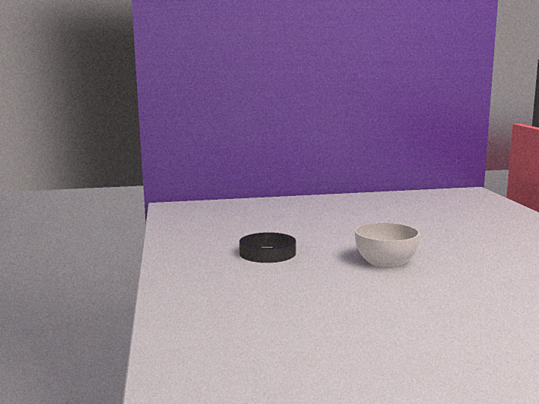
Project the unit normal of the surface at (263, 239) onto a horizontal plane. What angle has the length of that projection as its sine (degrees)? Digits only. 90
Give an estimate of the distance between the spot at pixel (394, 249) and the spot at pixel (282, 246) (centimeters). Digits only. 19
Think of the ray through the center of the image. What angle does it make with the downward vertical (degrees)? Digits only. 76
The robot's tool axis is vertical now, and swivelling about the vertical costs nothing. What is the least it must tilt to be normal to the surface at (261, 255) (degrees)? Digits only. 90
